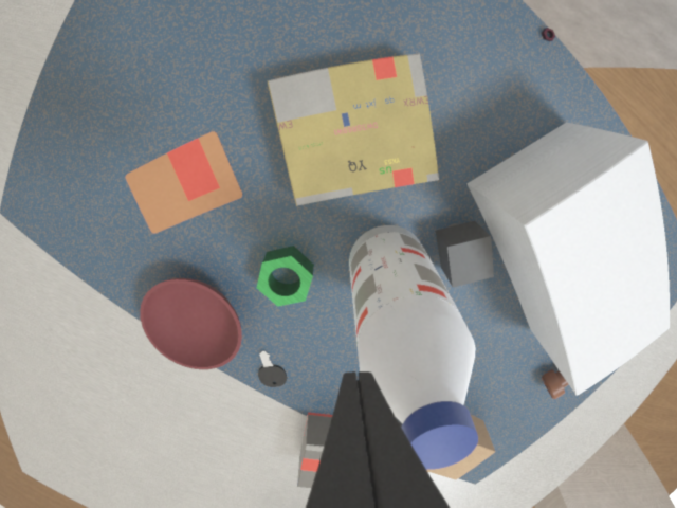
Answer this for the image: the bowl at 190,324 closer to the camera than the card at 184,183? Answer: no
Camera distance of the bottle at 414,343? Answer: 6.3 inches
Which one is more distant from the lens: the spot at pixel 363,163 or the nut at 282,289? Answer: the nut at 282,289
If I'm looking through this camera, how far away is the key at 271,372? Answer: 13.1 inches
